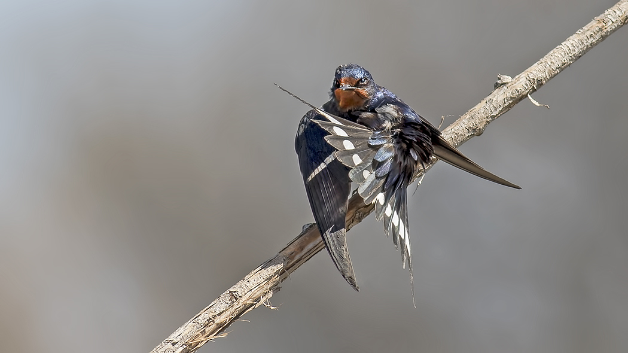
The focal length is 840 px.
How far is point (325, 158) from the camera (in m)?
0.53
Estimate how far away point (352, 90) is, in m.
0.54
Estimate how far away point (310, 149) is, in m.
0.54
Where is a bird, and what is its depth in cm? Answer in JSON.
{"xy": [368, 160], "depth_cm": 48.8}
